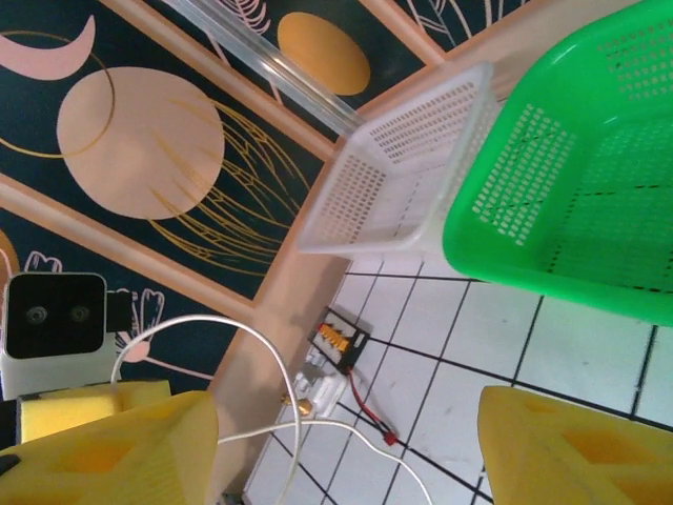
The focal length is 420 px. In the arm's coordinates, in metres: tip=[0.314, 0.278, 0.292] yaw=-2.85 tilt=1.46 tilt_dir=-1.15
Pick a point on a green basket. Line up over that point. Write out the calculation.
Green basket: at (562, 213)
Spot straight below the gripper: below the image
Error right in the image ≈ 0.043 m
Error up in the image ≈ 0.310 m
Image right, in the arm's axes = (cos(yaw), sin(yaw)) = (cos(-2.85), sin(-2.85)) = (-0.958, -0.287)
Image up, in the arm's axes = (-sin(yaw), cos(yaw)) = (0.287, -0.958)
Move = error right × image right + error up × image up = 0.043 × (-0.958, -0.287) + 0.310 × (0.287, -0.958) = (0.048, -0.309) m
New position = tip + move = (0.314, 0.278) + (0.048, -0.309) = (0.362, -0.031) m
Length of the move = √(0.048² + (-0.309)²) = 0.313 m
Lined up already (within 0.02 m)? 0.313 ≥ 0.02, so no
